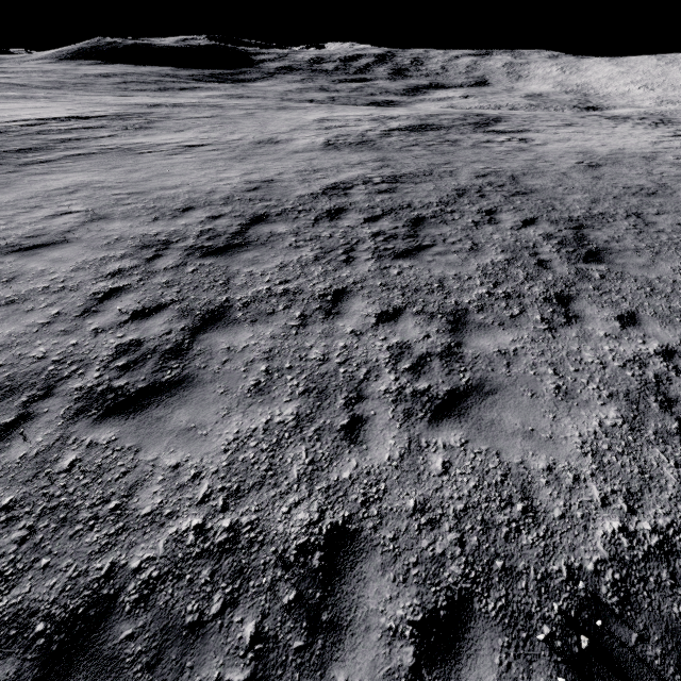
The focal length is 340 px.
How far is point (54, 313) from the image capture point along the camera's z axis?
18.9 ft

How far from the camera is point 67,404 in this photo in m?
4.36

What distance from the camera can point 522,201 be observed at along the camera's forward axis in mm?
10047

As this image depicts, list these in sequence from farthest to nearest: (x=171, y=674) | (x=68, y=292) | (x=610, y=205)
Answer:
(x=610, y=205), (x=68, y=292), (x=171, y=674)

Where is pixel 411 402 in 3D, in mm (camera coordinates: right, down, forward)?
(923, 812, 4441)

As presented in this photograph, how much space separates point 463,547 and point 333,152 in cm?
1565

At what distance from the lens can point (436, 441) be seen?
402cm

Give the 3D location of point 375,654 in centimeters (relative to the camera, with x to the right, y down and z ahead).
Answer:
(27, 247, 268)

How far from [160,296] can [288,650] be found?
18.1 feet

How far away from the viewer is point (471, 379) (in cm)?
476

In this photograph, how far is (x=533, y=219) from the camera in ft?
29.7

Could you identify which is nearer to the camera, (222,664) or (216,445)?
(222,664)

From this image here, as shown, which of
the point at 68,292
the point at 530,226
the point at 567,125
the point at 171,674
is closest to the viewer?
the point at 171,674

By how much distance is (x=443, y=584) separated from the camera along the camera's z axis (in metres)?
2.99

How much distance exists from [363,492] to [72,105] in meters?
37.4

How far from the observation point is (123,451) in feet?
12.7

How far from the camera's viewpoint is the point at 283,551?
124 inches

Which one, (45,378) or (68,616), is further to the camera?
(45,378)

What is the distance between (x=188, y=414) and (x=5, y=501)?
1844mm

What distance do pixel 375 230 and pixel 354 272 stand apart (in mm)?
2121

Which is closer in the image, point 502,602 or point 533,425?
point 502,602

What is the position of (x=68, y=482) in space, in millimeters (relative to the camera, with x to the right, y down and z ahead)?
(-2880, 1505, 3607)

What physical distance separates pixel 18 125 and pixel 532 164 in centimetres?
2737
